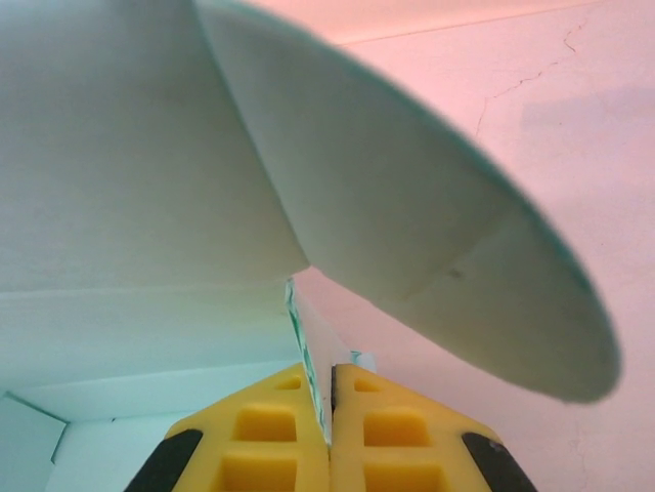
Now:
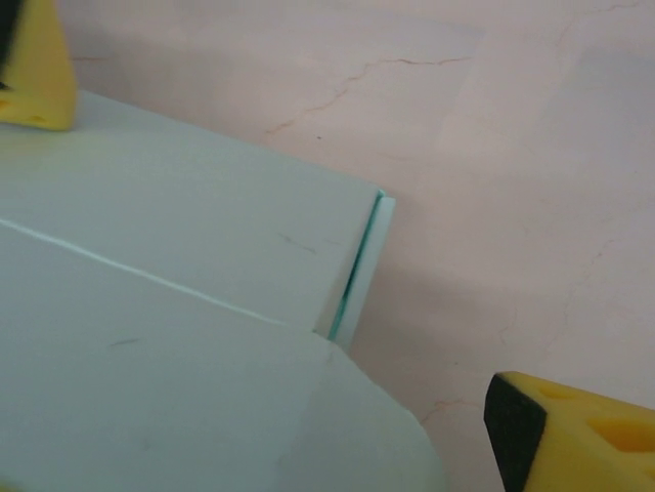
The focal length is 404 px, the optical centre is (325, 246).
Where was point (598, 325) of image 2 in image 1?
[630, 459]
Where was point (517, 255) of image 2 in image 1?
[501, 389]
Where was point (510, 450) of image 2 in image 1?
on the gripper
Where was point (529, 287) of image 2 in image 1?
[527, 428]
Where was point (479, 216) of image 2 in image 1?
[445, 352]
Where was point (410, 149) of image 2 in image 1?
[355, 294]
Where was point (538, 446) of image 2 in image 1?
on the gripper
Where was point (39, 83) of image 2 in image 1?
out of view
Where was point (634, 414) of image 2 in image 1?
on the gripper
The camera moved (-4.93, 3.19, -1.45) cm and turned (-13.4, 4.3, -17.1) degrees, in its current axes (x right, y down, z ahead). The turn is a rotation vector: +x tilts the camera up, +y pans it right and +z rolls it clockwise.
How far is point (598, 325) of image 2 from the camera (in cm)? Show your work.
Same point in image 1: (630, 459)
Lens distortion: small
With the camera's turn undone = (630, 459) rotated by (13.4, -4.3, 17.1) degrees = (506, 407)
Shift in x = 506 - 598 = -92 px
Pixels from centre = 506 - 325 = 181 px
Depth = (focal length × move right - pixels from centre × move ahead) / shift = (404 × (-4.93) - 181 × (-1.45)) / (-92) = (-1991.72 - (-262.45)) / (-92) = -1729.27 / (-92) = 18.8 cm
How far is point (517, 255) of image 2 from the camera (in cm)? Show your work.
Same point in image 1: (501, 389)
Lens distortion: small
With the camera's turn undone = (501, 389) rotated by (13.4, -4.3, 17.1) degrees = (425, 325)
Shift in x = 425 - 517 = -92 px
Pixels from centre = 425 - 325 = 100 px
Depth = (focal length × move right - pixels from centre × move ahead) / shift = (404 × (-4.93) - 100 × (-1.45)) / (-92) = (-1991.72 - (-145)) / (-92) = -1846.72 / (-92) = 20.1 cm
